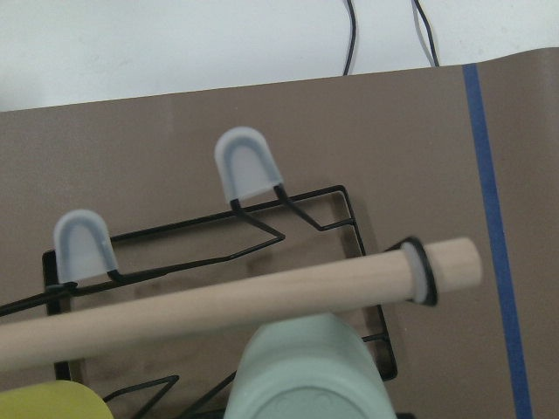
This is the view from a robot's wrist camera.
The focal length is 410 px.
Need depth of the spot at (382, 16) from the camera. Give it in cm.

43.0

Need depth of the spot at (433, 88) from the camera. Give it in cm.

30.4

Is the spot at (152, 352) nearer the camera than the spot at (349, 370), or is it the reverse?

spot at (349, 370)

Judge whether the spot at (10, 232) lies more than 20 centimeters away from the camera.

Yes.

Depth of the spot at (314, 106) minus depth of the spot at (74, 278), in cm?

17.1

